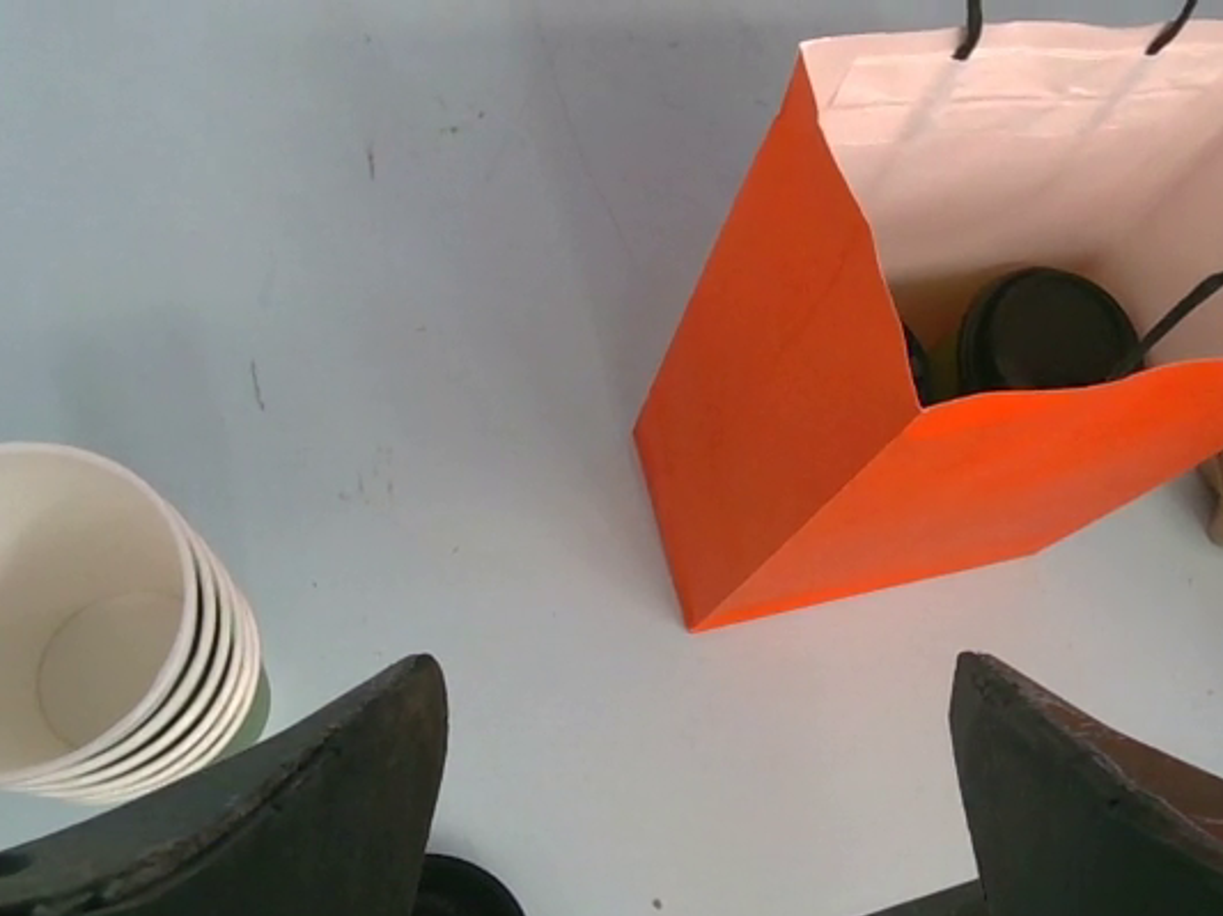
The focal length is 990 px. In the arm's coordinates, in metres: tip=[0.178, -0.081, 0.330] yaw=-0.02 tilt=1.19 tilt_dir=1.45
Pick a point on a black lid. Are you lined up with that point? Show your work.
Black lid: pixel (1049, 338)
Where the gripper would land if lowered straight down: (537, 792)
Error right in the picture: about 0.199 m
Error up in the picture: about 0.183 m
Picture right, in the arm's axes = (cos(yaw), sin(yaw)) = (cos(-0.02), sin(-0.02)) = (1.000, -0.020)
Picture up, in the arm's axes = (-sin(yaw), cos(yaw)) = (0.020, 1.000)
Move = error right * picture right + error up * picture up = 0.199 * (1.000, -0.020) + 0.183 * (0.020, 1.000) = (0.203, 0.179) m
Target = tip + move = (0.178, -0.081) + (0.203, 0.179) = (0.381, 0.098) m
Length of the move = sqrt(0.203^2 + 0.179^2) = 0.271 m
Lined up (within 0.02 m)? 0.271 >= 0.02, so no
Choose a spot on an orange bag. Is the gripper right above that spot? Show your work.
Orange bag: pixel (1077, 154)
Where the gripper would land if lowered straight down: (537, 792)
Error right in the picture: about 0.177 m
Error up in the picture: about 0.224 m
Picture right, in the arm's axes = (cos(yaw), sin(yaw)) = (cos(-0.02), sin(-0.02)) = (1.000, -0.020)
Picture up, in the arm's axes = (-sin(yaw), cos(yaw)) = (0.020, 1.000)
Move = error right * picture right + error up * picture up = 0.177 * (1.000, -0.020) + 0.224 * (0.020, 1.000) = (0.181, 0.220) m
Target = tip + move = (0.178, -0.081) + (0.181, 0.220) = (0.359, 0.139) m
Length of the move = sqrt(0.181^2 + 0.220^2) = 0.285 m
Lined up (within 0.02 m)? 0.285 >= 0.02, so no
